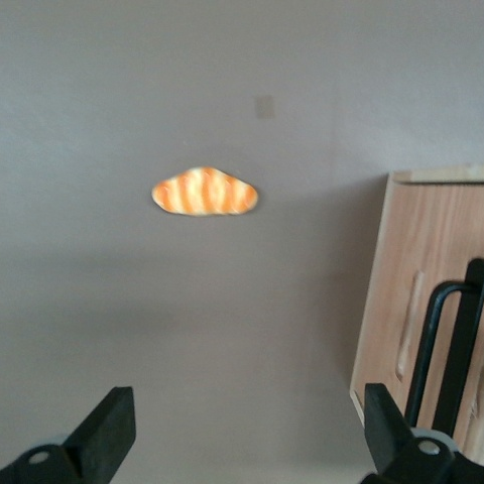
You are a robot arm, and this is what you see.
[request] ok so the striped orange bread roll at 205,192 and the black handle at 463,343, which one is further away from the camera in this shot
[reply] the striped orange bread roll
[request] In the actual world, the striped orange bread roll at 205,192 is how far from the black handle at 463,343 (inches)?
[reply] 13.5 in
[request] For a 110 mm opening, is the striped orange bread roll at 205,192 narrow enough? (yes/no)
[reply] yes
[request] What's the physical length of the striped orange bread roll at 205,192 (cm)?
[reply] 13.6 cm
